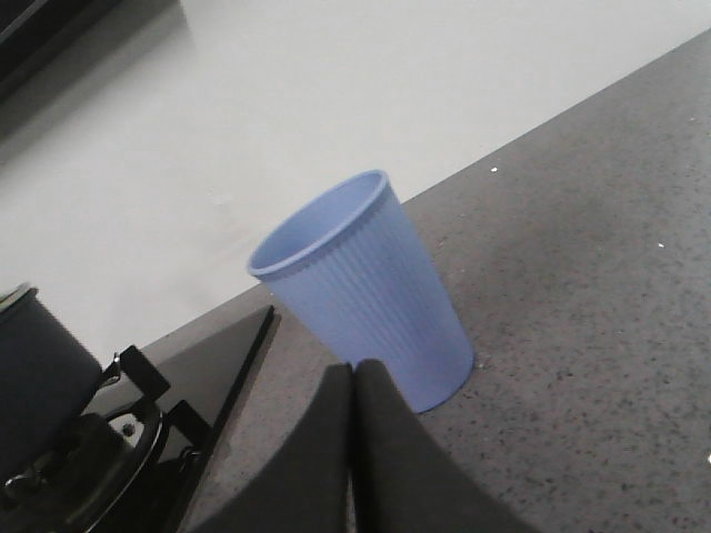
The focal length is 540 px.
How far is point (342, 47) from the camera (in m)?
0.53
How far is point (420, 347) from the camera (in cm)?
25.2
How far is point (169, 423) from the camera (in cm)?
42.6
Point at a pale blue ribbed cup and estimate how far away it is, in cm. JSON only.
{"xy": [347, 261], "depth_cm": 22.9}
